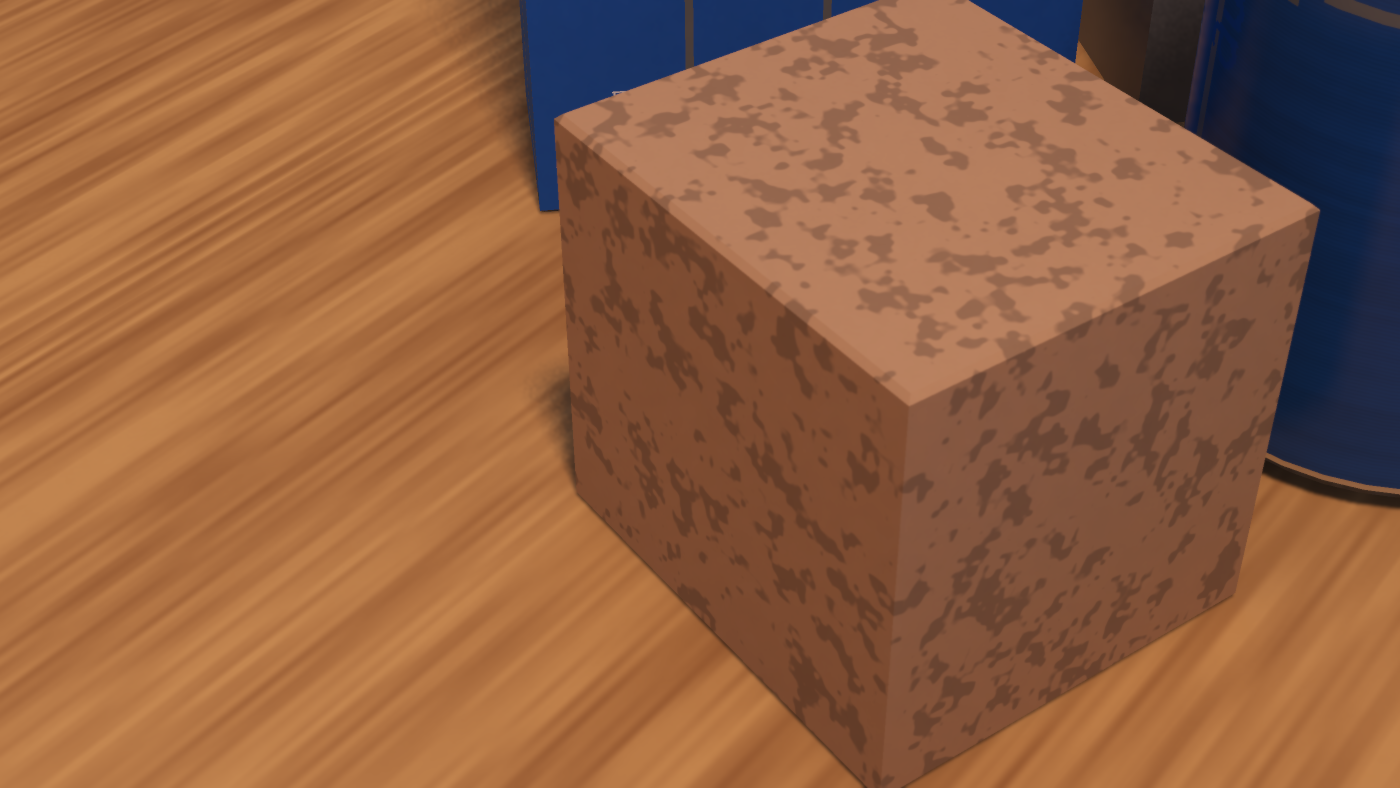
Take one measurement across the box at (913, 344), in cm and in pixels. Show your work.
True span ≈ 9.6 cm
Edges: (608, 522), (1234, 158)
Span in pixels = √((1234 − 608)² + (522 − 158)²) = 724 px
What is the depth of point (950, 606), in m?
0.230
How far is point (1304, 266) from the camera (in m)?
0.237
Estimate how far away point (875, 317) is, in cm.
21.5
